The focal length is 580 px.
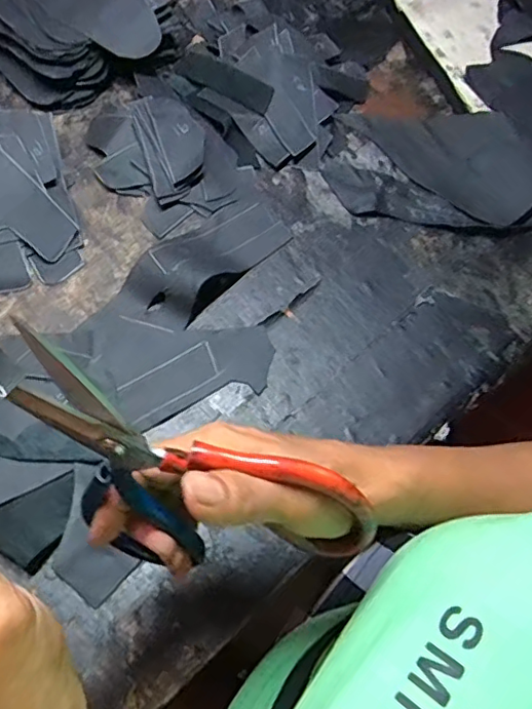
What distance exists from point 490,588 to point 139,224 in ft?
1.29

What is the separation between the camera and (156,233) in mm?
511

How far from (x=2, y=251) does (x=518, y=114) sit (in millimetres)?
501

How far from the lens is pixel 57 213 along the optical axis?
1.586ft

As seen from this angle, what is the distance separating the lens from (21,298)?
0.47 metres

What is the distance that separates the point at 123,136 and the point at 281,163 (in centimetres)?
15.4

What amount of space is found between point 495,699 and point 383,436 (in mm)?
228

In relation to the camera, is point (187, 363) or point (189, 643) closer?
point (189, 643)

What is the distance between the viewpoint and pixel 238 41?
0.59 meters

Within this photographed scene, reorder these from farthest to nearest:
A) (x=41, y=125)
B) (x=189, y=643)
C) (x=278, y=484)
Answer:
(x=41, y=125) > (x=189, y=643) > (x=278, y=484)

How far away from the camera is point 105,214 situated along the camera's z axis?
514 mm

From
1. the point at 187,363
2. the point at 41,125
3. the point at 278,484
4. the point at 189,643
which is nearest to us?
the point at 278,484

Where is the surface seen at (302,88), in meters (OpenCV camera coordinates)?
(0.037, -0.266, 0.561)

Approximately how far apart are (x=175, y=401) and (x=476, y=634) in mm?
259

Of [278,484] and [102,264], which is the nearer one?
[278,484]

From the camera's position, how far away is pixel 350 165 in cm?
56.2

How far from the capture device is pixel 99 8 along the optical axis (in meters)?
0.53

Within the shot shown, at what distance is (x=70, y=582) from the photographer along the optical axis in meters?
0.38

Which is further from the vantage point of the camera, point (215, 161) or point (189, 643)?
point (215, 161)

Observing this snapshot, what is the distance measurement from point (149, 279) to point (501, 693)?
1.157ft

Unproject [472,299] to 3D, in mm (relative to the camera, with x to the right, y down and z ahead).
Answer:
(175, -49, 507)

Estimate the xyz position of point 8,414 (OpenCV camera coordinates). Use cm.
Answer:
(-18.6, 4.3, 41.3)

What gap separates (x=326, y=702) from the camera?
9.77 inches
